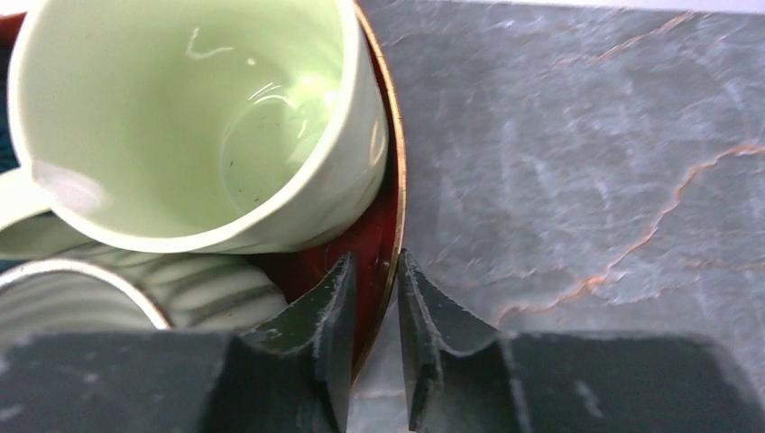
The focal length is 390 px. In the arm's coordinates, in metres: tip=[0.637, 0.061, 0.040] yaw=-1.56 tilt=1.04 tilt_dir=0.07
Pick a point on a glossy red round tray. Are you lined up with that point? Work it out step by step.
Glossy red round tray: at (296, 270)
Where the gripper would land, going straight down: (377, 261)
Error right in the image ≈ -0.036 m
Error up in the image ≈ -0.003 m
Image right, in the arm's axes = (cos(yaw), sin(yaw)) = (cos(-1.56), sin(-1.56)) = (0.011, -1.000)
Image up, in the arm's axes = (-sin(yaw), cos(yaw)) = (1.000, 0.011)
Move = error right × image right + error up × image up = -0.036 × (0.011, -1.000) + (-0.003) × (1.000, 0.011) = (-0.003, 0.036) m
Goal = tip + move = (0.637, 0.061) + (-0.003, 0.036) = (0.634, 0.097) m
Length of the move = √((-0.003)² + 0.036²) = 0.036 m
Lined up (within 0.02 m)? 0.036 ≥ 0.02, so no
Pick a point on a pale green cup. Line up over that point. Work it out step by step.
Pale green cup: at (198, 112)
Where the gripper would land, going straight down: (377, 261)
Error right in the image ≈ -0.074 m
Error up in the image ≈ 0.063 m
Image right, in the arm's axes = (cos(yaw), sin(yaw)) = (cos(-1.56), sin(-1.56)) = (0.011, -1.000)
Image up, in the arm's axes = (-sin(yaw), cos(yaw)) = (1.000, 0.011)
Move = error right × image right + error up × image up = -0.074 × (0.011, -1.000) + 0.063 × (1.000, 0.011) = (0.062, 0.075) m
Goal = tip + move = (0.637, 0.061) + (0.062, 0.075) = (0.699, 0.136) m
Length of the move = √(0.062² + 0.075²) = 0.097 m
Lined up to begin with (within 0.02 m)? 0.097 ≥ 0.02, so no
